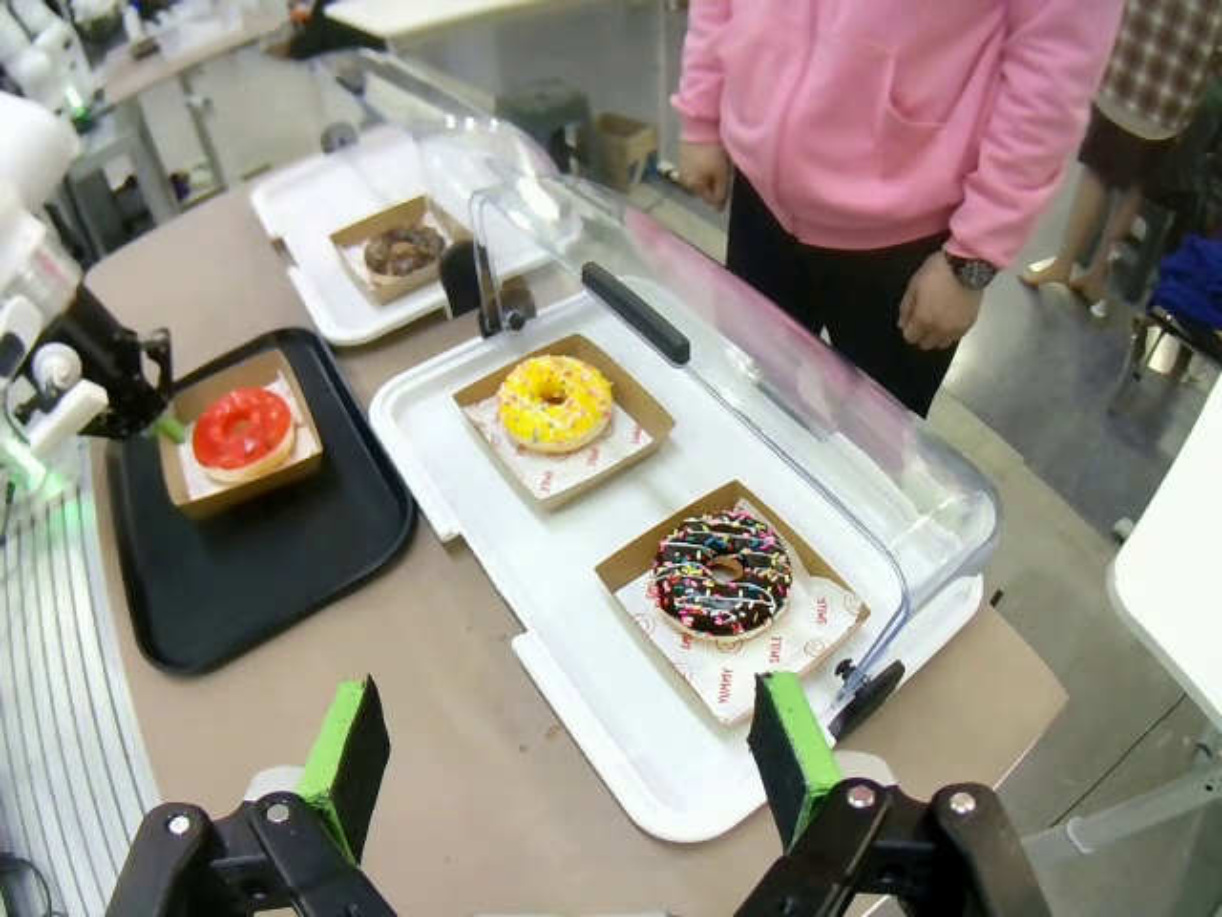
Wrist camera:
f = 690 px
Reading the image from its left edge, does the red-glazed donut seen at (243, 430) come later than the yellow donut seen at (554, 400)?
no
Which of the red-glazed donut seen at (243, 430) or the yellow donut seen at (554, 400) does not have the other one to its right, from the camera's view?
the yellow donut
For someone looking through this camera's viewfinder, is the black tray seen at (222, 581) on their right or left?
left
